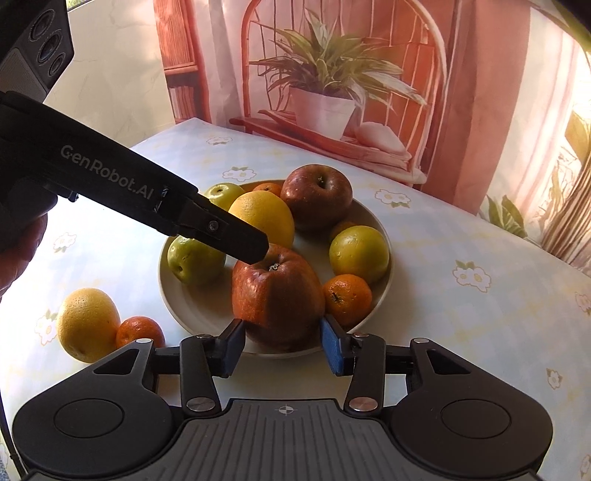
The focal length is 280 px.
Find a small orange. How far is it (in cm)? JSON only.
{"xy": [347, 298], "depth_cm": 17.8}
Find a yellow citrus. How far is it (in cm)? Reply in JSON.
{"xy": [86, 323], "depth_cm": 15.5}
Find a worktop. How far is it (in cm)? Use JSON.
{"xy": [461, 229], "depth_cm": 27.4}
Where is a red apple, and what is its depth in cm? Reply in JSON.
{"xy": [277, 296], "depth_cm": 12.8}
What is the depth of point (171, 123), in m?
0.918
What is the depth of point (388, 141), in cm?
41.4
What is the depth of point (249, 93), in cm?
53.2
